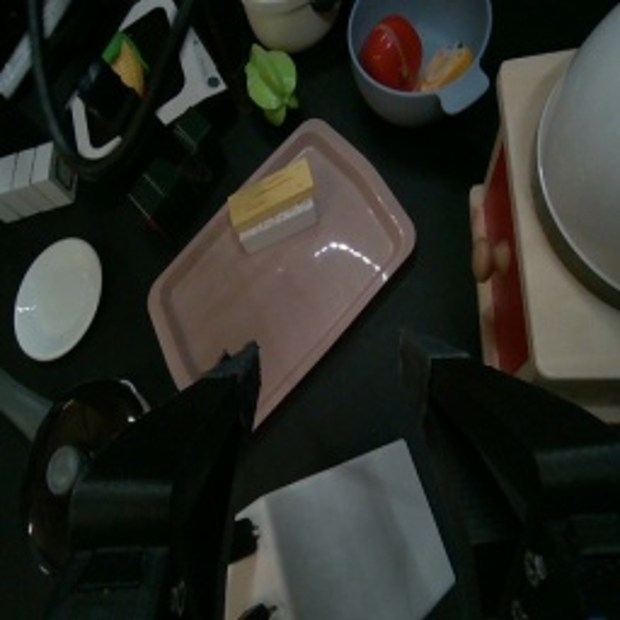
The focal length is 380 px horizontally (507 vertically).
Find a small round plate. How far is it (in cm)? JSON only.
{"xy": [54, 296], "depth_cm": 38.3}
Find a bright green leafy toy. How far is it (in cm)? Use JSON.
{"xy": [274, 83], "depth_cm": 35.6}
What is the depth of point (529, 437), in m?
0.076
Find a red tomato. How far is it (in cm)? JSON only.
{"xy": [395, 49], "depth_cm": 32.0}
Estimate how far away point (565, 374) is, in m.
0.173
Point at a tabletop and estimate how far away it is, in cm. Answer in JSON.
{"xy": [427, 291], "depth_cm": 30.7}
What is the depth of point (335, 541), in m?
0.180
